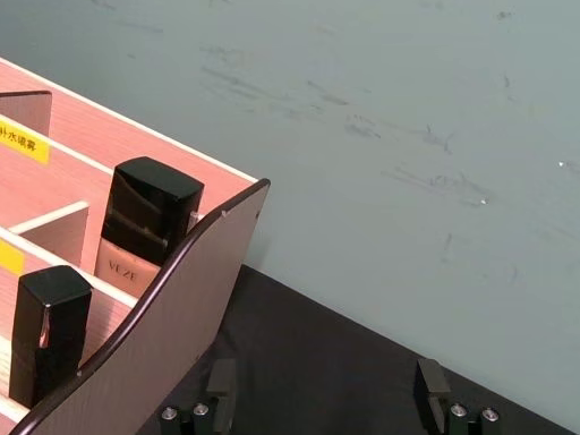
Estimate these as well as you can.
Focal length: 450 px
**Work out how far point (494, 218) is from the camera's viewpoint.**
36.3 centimeters

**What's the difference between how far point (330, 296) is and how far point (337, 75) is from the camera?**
6.4 centimeters

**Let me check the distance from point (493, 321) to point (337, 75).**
25.5 centimeters

